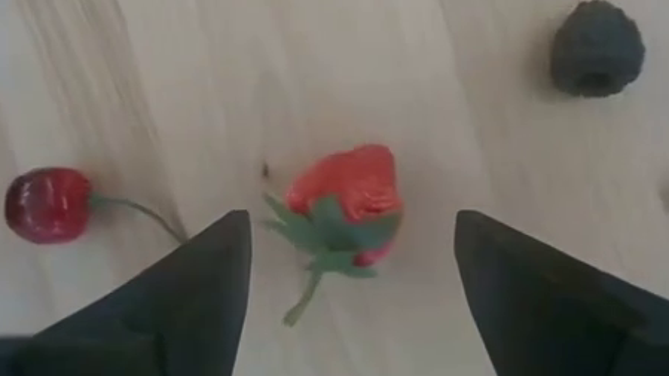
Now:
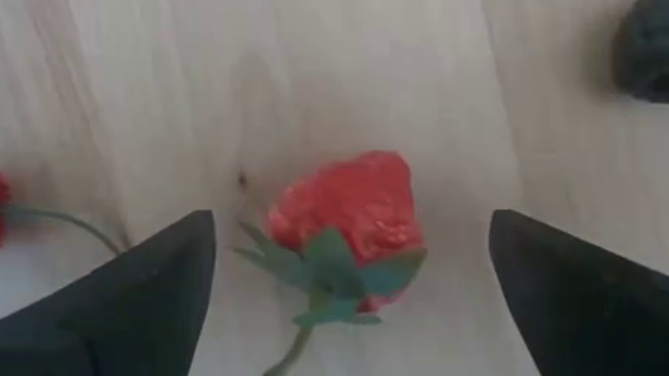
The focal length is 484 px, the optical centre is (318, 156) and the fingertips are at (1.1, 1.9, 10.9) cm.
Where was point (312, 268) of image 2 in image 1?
[319, 230]
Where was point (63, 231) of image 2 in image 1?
[130, 213]
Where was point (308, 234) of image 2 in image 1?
[315, 200]
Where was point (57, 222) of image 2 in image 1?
[125, 207]
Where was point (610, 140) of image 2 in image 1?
[553, 128]
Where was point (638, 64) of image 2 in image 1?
[566, 69]
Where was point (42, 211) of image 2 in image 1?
[114, 199]
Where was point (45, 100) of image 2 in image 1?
[114, 116]
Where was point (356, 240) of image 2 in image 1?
[349, 208]
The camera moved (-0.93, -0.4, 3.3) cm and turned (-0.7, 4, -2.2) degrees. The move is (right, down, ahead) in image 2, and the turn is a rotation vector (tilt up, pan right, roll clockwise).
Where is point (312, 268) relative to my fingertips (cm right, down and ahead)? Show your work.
In image 1: (319, 230)
Lens distortion: small
Corrected for the turn = (319, 230) rotated by (0.7, -4, 2.2) degrees = (282, 223)
Parallax in y = 223 - 268 = -45 px
Pixels from centre = 223 - 156 = 67 px
Depth = (focal length * move down - pixels from centre * move ahead) / parallax = (484 * (-0.4) - 67 * 3.3) / (-45) = (-193.6 - 221.1) / (-45) = -414.7 / (-45) = 9.2 cm
Right of the camera = (x - centre x) * depth / focal length = (312 - 318) * 9.2 / 484 = -0.1 cm
Down from the camera = (y - centre y) * depth / focal length = (268 - 156) * 9.2 / 484 = 2.1 cm
From the fingertips = (right, down, depth) - fingertips = (-0.1, 2.1, 9.2) - (1.1, 1.9, 10.9) = (-1.2, 0.2, -1.7) cm
Would closing now pinch that exact spot? yes
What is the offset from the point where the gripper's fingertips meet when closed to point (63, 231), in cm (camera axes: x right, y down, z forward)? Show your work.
In image 1: (130, 213)
Lens distortion: small
Corrected for the turn = (130, 213) rotated by (0.7, -4, 2.2) degrees = (88, 201)
Parallax in y = 201 - 231 = -30 px
Pixels from centre = 201 - 156 = 45 px
Depth = (focal length * move down - pixels from centre * move ahead) / parallax = (484 * (-0.4) - 45 * 3.3) / (-30) = (-193.6 - 148.5) / (-30) = -342.1 / (-30) = 11.4 cm
Right of the camera = (x - centre x) * depth / focal length = (63 - 318) * 11.4 / 484 = -6.0 cm
Down from the camera = (y - centre y) * depth / focal length = (231 - 156) * 11.4 / 484 = 1.8 cm
From the fingertips = (right, down, depth) - fingertips = (-6.0, 1.8, 11.4) - (1.1, 1.9, 10.9) = (-7.1, -0.1, 0.5) cm
Would closing now pinch that exact spot? no
